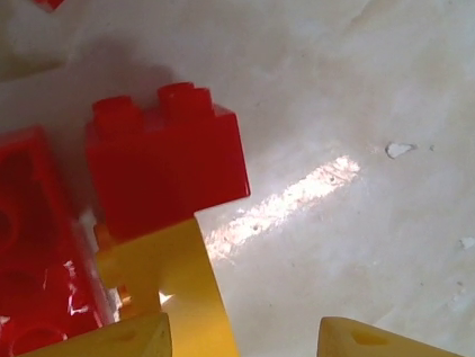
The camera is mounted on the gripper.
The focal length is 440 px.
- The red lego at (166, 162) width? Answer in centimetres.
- 3.1 cm
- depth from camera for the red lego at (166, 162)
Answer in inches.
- 3.6 in
